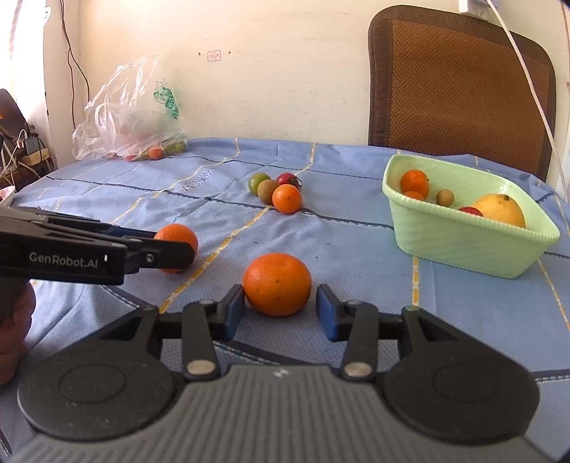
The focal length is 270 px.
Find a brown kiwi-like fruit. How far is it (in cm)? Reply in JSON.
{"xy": [266, 188], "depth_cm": 28.1}
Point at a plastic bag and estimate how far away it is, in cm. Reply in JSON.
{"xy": [133, 121], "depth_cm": 46.0}
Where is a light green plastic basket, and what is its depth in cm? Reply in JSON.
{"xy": [446, 235], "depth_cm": 17.0}
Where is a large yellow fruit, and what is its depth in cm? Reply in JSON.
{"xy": [499, 208], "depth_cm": 16.0}
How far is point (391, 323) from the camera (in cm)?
8.4
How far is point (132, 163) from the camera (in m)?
0.489
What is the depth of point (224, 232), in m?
0.240
